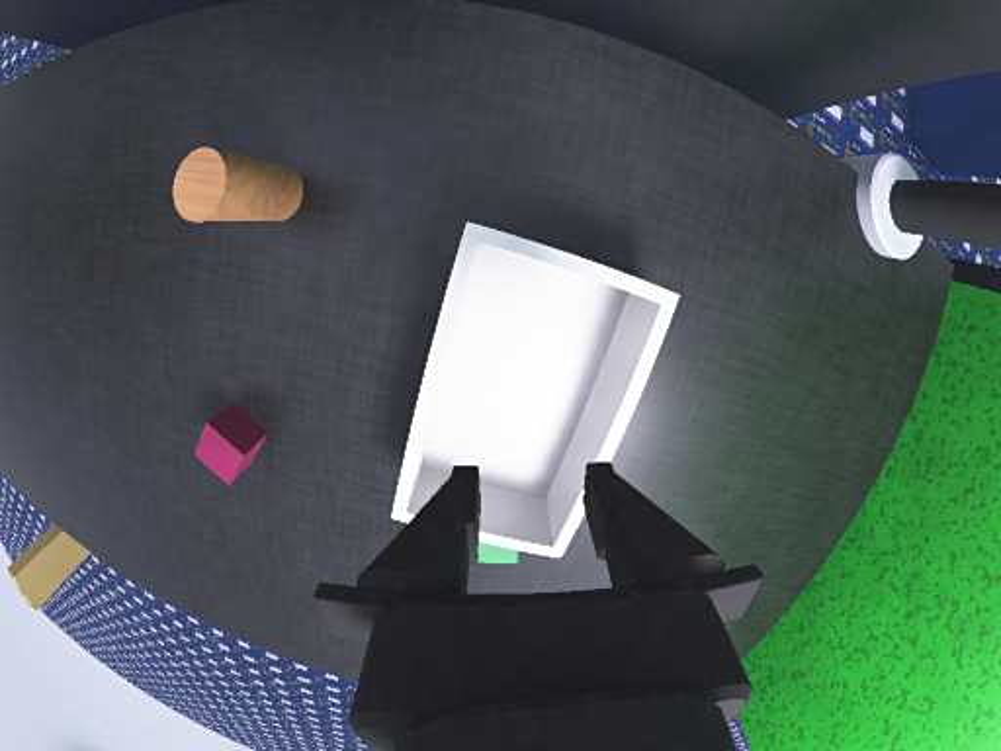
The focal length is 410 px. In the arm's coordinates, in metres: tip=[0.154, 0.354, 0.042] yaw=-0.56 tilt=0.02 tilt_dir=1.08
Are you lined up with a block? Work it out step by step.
Block: at (229, 442)
Where the gripper would land: (518, 374)
Gap right in the image ~ -0.204 m
Gap up in the image ~ -0.035 m
Image right, in the arm's axes = (cos(yaw), sin(yaw)) = (cos(-0.56), sin(-0.56)) = (0.847, -0.531)
Image up, in the arm's axes = (-sin(yaw), cos(yaw)) = (0.531, 0.847)
Move = gap right * image right + gap up * image up = -0.204 * (0.847, -0.531) + (-0.035) * (0.531, 0.847) = (-0.191, 0.079) m
New position = tip + move = (0.154, 0.354) + (-0.191, 0.079) = (-0.037, 0.433) m
Length of the move = sqrt((-0.191)**2 + 0.079**2) = 0.207 m
Lined up (within 0.02 m)? 0.207 >= 0.02, so no
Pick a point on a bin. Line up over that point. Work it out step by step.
Bin: at (528, 384)
Where the gripper would land: (518, 374)
Gap right in the image ~ 0.006 m
Gap up in the image ~ -0.007 m
Image right, in the arm's axes = (cos(yaw), sin(yaw)) = (cos(-0.56), sin(-0.56)) = (0.847, -0.531)
Image up, in the arm's axes = (-sin(yaw), cos(yaw)) = (0.531, 0.847)
Move = gap right * image right + gap up * image up = 0.006 * (0.847, -0.531) + (-0.007) * (0.531, 0.847) = (0.001, -0.009) m
New position = tip + move = (0.154, 0.354) + (0.001, -0.009) = (0.155, 0.345) m
Length of the move = sqrt(0.001**2 + (-0.009)**2) = 0.009 m
Lined up before moving (within 0.02 m)? 0.009 < 0.02, so yes
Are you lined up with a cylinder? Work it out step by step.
Cylinder: at (235, 188)
Where the gripper would land: (518, 374)
Gap right in the image ~ -0.137 m
Gap up in the image ~ 0.123 m
Image right, in the arm's axes = (cos(yaw), sin(yaw)) = (cos(-0.56), sin(-0.56)) = (0.847, -0.531)
Image up, in the arm's axes = (-sin(yaw), cos(yaw)) = (0.531, 0.847)
Move = gap right * image right + gap up * image up = -0.137 * (0.847, -0.531) + 0.123 * (0.531, 0.847) = (-0.051, 0.177) m
New position = tip + move = (0.154, 0.354) + (-0.051, 0.177) = (0.103, 0.531) m
Length of the move = sqrt((-0.051)**2 + 0.177**2) = 0.184 m
Lined up (within 0.02 m)? 0.184 >= 0.02, so no
